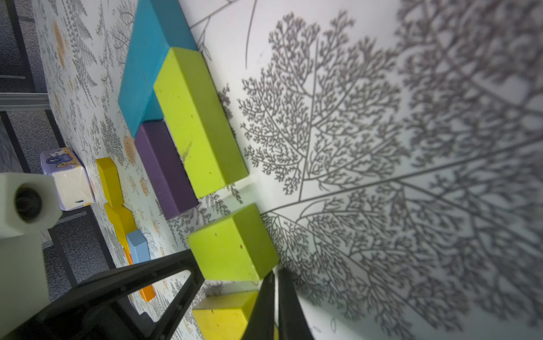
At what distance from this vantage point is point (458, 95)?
0.138 ft

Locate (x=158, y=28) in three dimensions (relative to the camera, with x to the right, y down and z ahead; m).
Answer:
(-0.050, -0.057, 0.082)

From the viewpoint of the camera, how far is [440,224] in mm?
50

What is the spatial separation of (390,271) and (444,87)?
0.169ft

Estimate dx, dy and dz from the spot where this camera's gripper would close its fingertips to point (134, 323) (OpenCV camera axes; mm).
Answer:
(-83, 33, 16)

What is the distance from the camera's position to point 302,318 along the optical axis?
0.215ft

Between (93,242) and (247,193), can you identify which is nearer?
(247,193)

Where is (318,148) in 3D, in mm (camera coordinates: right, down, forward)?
(15, -7, 66)

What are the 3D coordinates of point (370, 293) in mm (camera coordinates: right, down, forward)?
(35, 41, 68)

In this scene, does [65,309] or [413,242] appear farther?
[65,309]

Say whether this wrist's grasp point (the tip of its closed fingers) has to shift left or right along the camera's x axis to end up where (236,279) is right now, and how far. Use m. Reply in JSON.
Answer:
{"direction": "left", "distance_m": 0.020}

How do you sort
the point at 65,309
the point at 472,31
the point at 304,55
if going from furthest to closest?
the point at 65,309 > the point at 304,55 > the point at 472,31

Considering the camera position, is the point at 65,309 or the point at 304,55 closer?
the point at 304,55

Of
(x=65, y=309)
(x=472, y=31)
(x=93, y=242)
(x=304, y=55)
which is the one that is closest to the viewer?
(x=472, y=31)

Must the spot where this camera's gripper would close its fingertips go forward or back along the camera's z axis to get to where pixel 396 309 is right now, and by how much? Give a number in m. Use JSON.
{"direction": "back", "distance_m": 0.031}

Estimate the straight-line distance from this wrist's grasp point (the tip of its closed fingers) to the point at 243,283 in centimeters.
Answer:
3.9

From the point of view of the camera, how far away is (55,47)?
0.30 metres

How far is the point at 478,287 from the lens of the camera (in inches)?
1.92

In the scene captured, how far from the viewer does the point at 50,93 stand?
48.1cm

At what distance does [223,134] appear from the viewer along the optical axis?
0.282ft

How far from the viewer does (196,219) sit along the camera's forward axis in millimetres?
143

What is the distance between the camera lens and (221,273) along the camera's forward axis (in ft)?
0.34

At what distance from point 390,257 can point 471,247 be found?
0.02 meters

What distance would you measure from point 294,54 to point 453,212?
0.202ft

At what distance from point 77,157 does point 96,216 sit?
0.18 m

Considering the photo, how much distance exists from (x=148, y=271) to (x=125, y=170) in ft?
0.57

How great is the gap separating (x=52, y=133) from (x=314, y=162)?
889 millimetres
